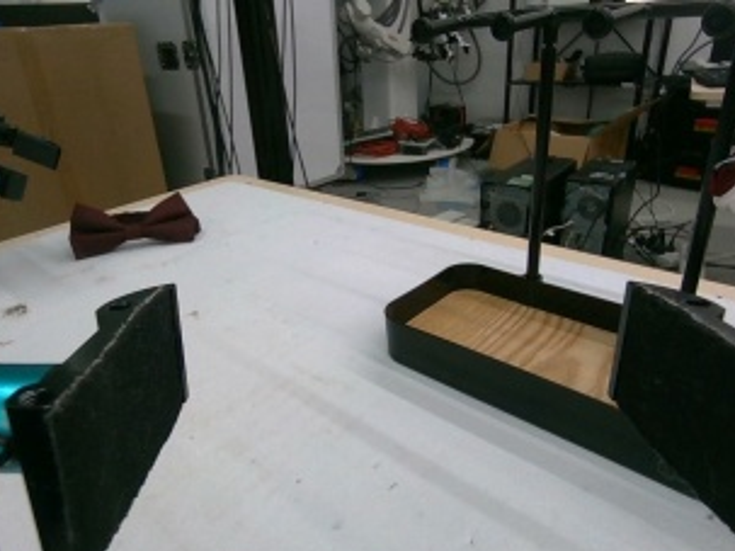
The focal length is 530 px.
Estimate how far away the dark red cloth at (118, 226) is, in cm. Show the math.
True span ~ 12.1 cm
Opposite edges: (72, 232), (195, 217)
Span in the image = sqrt((195 - 72)**2 + (232 - 217)**2) = 124 px
Depth = focal length * true span / span in the image = 530 * 12.1 / 124 = 51.7 cm
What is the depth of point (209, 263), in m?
0.490
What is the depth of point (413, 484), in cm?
24.2
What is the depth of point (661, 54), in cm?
253.9
